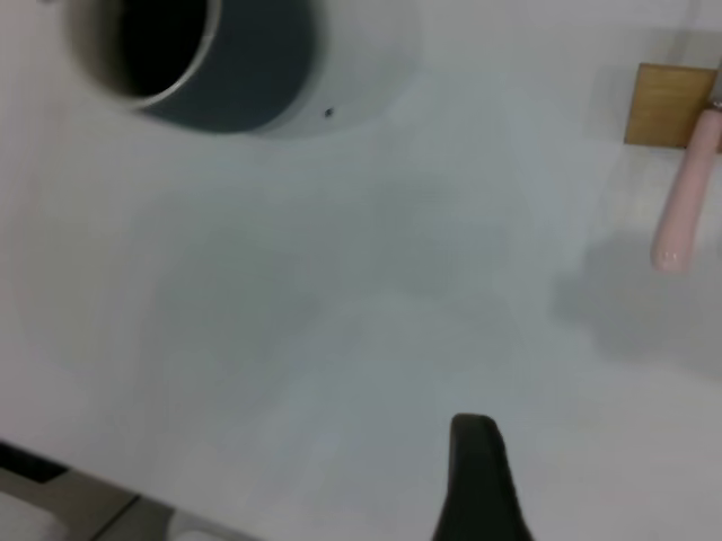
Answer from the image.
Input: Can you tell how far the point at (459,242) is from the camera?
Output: 0.337 metres
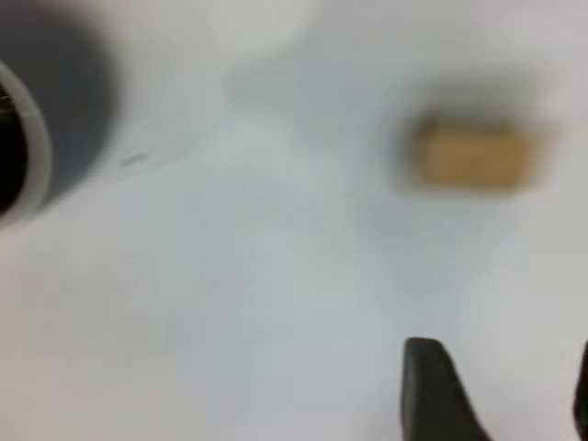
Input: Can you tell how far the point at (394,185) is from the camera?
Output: 0.309 metres
